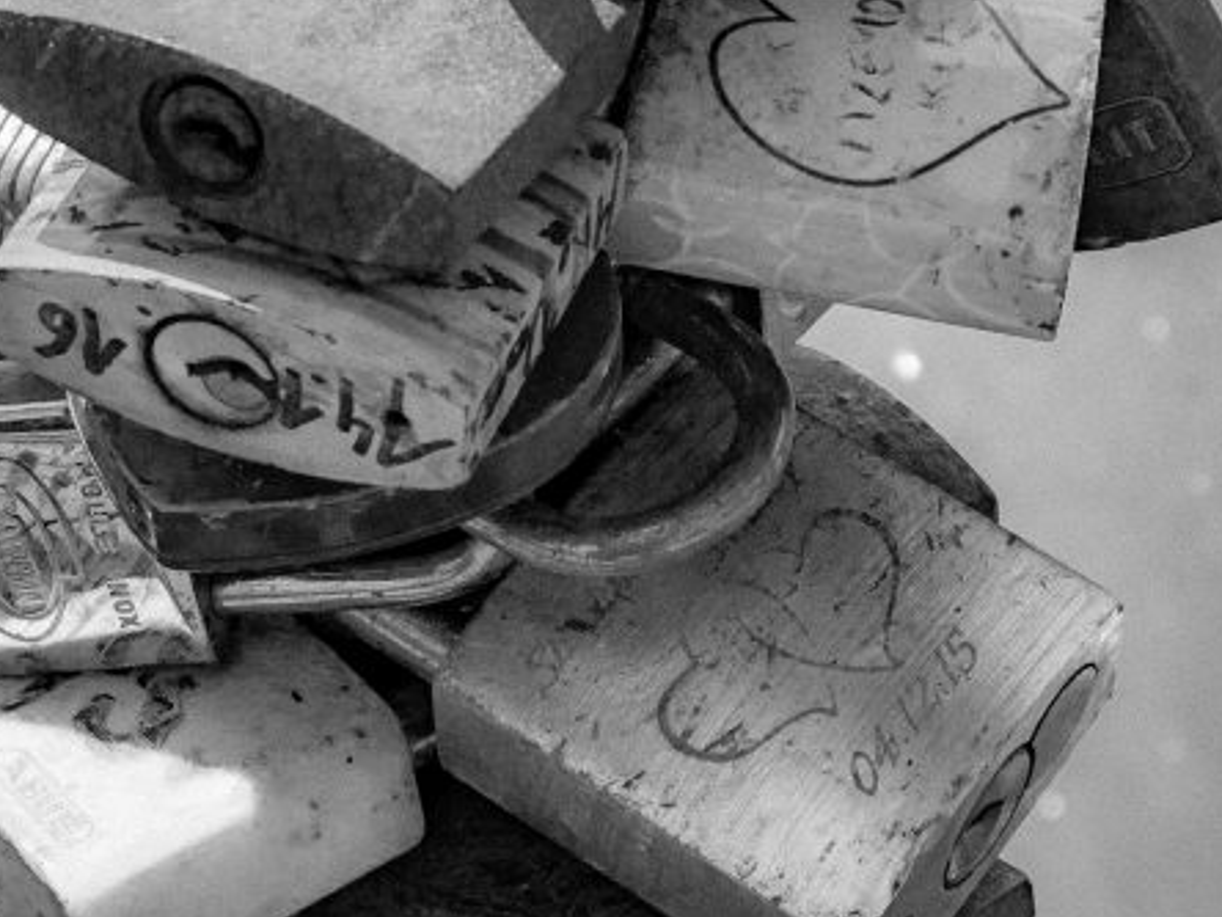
**Question:** What's the camera depth reading for the padlock body @ (791, 714)? Use cm. Round it.
**Answer:** approx. 45 cm

